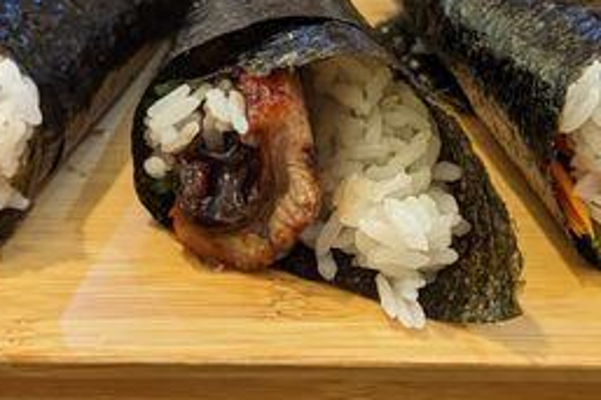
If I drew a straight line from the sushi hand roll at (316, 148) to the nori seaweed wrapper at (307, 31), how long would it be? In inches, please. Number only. 1.0
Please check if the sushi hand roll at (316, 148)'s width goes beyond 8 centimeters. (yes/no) No.
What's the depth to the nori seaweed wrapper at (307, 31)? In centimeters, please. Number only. 41.2
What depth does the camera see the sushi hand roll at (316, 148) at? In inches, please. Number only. 16.4
